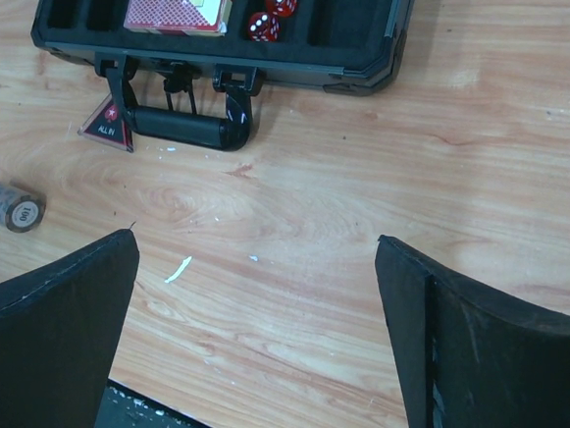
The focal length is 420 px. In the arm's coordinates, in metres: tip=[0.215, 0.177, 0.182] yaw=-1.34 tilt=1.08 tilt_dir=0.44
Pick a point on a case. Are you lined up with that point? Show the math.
Case: pixel (335, 54)
Where the gripper would land if lowered straight down: (353, 248)
Error right in the picture ≈ 0.004 m
Error up in the picture ≈ 0.123 m
Picture right, in the arm's axes = (cos(yaw), sin(yaw)) = (cos(-1.34), sin(-1.34)) = (0.229, -0.973)
Picture up, in the arm's axes = (-sin(yaw), cos(yaw)) = (0.973, 0.229)
Move = error right · picture right + error up · picture up = 0.004 · (0.229, -0.973) + 0.123 · (0.973, 0.229) = (0.121, 0.024) m
New position = tip + move = (0.215, 0.177) + (0.121, 0.024) = (0.336, 0.201) m
Distance to move = √(0.121² + 0.024²) = 0.123 m
Lined up (within 0.02 m)? 0.123 ≥ 0.02, so no
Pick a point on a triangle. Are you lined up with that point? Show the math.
Triangle: pixel (106, 129)
Where the gripper would land if lowered straight down: (353, 248)
Error right in the picture ≈ -0.230 m
Error up in the picture ≈ 0.116 m
Picture right, in the arm's axes = (cos(yaw), sin(yaw)) = (cos(-1.34), sin(-1.34)) = (0.229, -0.973)
Picture up, in the arm's axes = (-sin(yaw), cos(yaw)) = (0.973, 0.229)
Move = error right · picture right + error up · picture up = -0.230 · (0.229, -0.973) + 0.116 · (0.973, 0.229) = (0.060, 0.250) m
New position = tip + move = (0.215, 0.177) + (0.060, 0.250) = (0.275, 0.427) m
Distance to move = √(0.060² + 0.250²) = 0.257 m
Lined up (within 0.02 m)? 0.257 ≥ 0.02, so no
